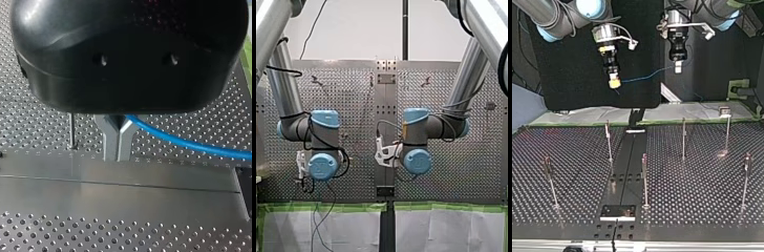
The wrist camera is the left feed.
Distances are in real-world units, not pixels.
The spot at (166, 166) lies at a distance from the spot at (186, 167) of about 3.5 centimeters.
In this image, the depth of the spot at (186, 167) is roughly 57.9 centimeters.
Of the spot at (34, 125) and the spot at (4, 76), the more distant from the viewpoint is the spot at (4, 76).
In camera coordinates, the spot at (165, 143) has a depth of 61.4 centimeters.
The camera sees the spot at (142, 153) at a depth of 59.1 centimeters.
